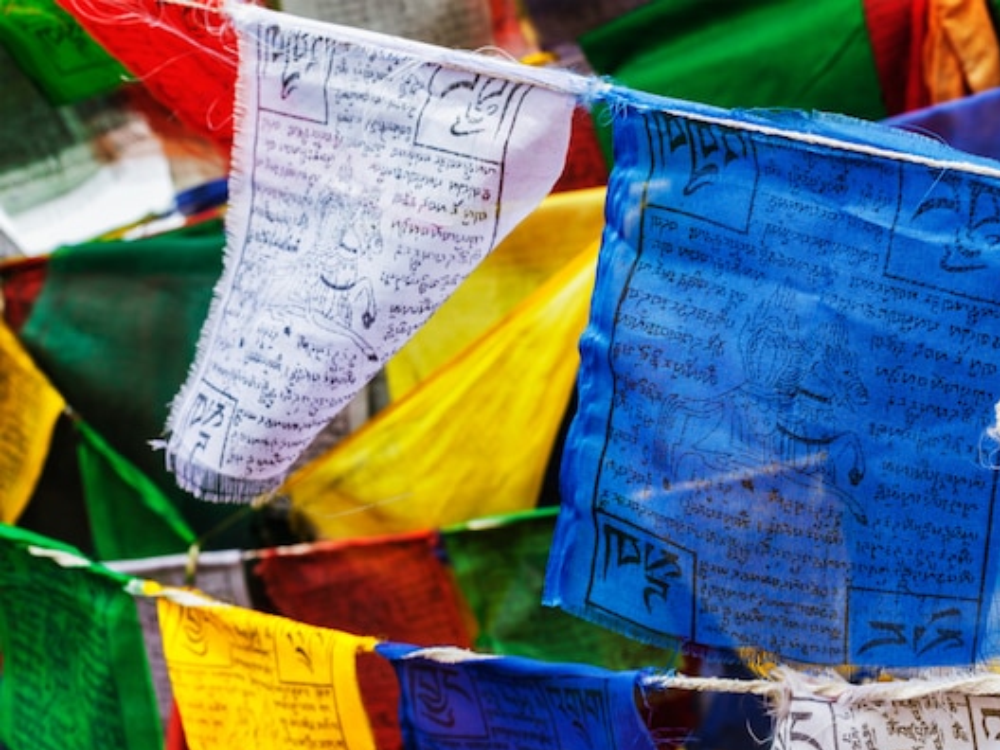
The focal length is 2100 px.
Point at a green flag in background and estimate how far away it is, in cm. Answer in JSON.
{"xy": [129, 343], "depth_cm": 138.3}
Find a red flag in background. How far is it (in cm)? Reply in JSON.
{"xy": [370, 607], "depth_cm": 133.0}
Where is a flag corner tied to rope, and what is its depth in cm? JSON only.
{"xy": [807, 392], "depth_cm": 95.1}
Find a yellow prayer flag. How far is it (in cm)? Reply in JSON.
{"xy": [459, 428], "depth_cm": 128.6}
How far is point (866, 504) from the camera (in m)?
0.953
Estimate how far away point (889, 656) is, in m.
0.963
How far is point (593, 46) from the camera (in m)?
1.301
